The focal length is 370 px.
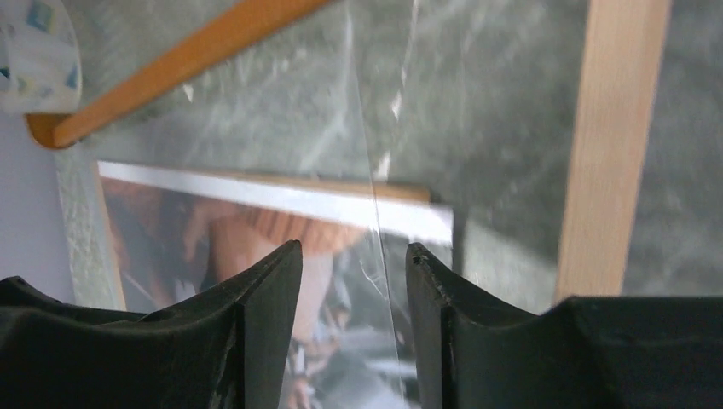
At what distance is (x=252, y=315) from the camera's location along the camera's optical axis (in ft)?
0.28

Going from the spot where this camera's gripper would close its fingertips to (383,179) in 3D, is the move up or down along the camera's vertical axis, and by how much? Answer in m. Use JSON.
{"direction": "up", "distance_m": 0.031}

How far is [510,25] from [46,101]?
408mm

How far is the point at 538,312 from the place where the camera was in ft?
0.51

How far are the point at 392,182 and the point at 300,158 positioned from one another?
0.07 m

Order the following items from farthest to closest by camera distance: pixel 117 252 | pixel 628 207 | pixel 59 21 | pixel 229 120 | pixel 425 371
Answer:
pixel 117 252
pixel 59 21
pixel 229 120
pixel 628 207
pixel 425 371

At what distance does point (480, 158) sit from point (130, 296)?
1.413ft

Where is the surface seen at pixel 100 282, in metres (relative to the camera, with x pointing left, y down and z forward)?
(0.350, 0.104, 0.478)

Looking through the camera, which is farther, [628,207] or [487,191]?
[487,191]

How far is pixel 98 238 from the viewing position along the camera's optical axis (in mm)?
441

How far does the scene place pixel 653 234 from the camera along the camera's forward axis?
0.13 meters

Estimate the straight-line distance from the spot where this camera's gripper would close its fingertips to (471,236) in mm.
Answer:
55

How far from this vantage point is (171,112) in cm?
29.3

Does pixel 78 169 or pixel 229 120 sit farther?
pixel 78 169

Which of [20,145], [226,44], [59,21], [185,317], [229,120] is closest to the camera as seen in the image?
[185,317]

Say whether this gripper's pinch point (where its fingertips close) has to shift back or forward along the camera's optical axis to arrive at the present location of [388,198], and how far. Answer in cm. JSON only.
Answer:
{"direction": "forward", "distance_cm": 3.6}

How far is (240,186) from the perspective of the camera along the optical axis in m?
0.25

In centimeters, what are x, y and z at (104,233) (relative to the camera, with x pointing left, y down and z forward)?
(30.4, 3.5, 42.3)

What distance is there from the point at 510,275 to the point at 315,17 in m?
0.16

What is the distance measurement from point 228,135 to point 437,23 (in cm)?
16.3

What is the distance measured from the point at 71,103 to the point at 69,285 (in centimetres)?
35.4

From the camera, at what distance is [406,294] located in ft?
0.62

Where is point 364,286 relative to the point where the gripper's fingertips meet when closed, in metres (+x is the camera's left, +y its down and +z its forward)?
(-0.004, 0.028, 0.054)

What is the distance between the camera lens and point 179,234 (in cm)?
31.7

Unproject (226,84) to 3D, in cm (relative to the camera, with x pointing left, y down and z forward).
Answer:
(9.5, -7.9, 24.7)

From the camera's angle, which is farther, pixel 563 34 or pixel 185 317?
pixel 563 34

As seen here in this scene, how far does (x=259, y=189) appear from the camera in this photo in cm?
24.1
